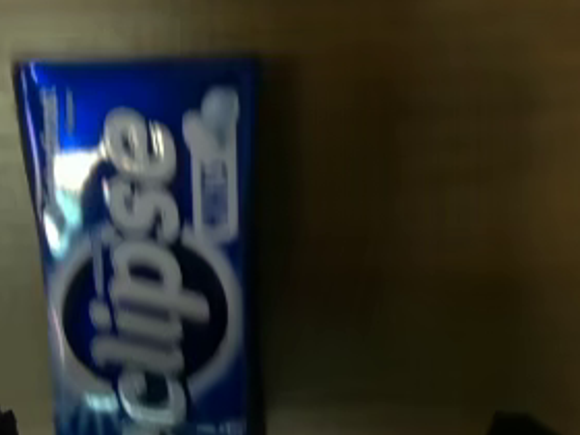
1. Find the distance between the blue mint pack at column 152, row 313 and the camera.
Somewhere near 0.106 m.
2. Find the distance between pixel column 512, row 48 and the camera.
Somewhere near 0.126 m.
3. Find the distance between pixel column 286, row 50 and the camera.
Somewhere near 0.124 m.
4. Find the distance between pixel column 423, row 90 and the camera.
Somewhere near 0.126 m.
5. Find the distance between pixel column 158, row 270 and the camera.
Somewhere near 0.105 m.
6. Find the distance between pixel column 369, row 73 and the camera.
Somewhere near 0.125 m.
